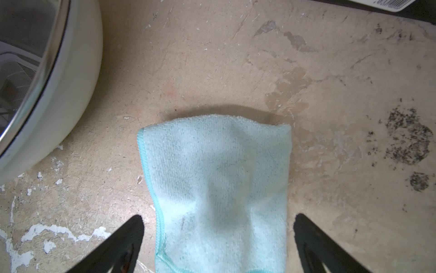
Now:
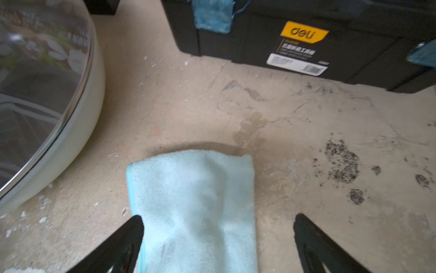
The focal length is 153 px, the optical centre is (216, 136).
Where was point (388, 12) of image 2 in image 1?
out of view
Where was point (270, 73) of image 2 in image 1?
[322, 10]
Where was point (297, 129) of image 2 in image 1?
[351, 91]
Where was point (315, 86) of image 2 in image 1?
[388, 30]
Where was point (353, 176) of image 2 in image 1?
[420, 156]
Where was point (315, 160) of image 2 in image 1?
[371, 133]
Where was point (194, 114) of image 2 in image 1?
[217, 69]
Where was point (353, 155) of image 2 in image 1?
[426, 130]
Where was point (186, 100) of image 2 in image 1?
[206, 49]
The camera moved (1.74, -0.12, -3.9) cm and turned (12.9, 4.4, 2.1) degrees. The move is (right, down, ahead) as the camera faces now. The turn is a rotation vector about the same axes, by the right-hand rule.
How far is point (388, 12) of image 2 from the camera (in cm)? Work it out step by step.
Match in image 1: out of view, so can't triangulate
Depth by eye ≈ 14.8 cm
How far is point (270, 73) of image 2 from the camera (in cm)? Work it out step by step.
Match in image 1: (322, 10)
Lens distortion: small, but non-square pixels can throw off triangulation
Depth by eye ≈ 25.8 cm
